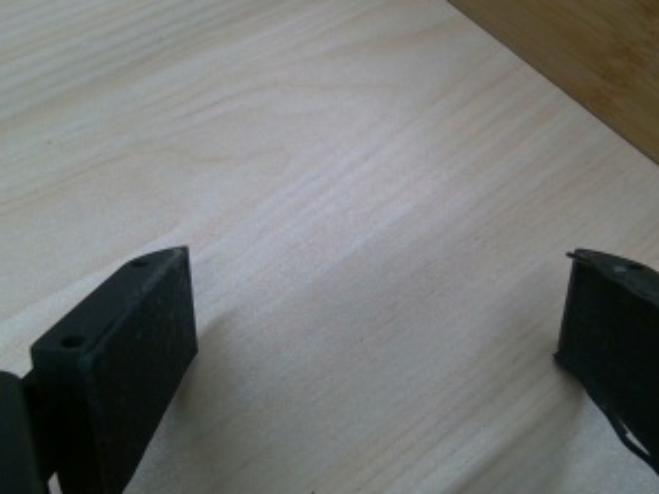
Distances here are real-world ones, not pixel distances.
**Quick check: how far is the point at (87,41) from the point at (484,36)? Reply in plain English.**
Measured point to point, the point at (87,41) and the point at (484,36) are 0.149m apart.

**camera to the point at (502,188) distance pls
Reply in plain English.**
The point at (502,188) appears at a camera distance of 0.151m.

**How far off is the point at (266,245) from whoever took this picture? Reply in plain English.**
In camera coordinates, the point at (266,245) has a depth of 0.141m.

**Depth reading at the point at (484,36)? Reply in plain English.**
The range from the camera to the point at (484,36) is 0.183m.

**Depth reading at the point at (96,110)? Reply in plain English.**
The point at (96,110) appears at a camera distance of 0.165m.

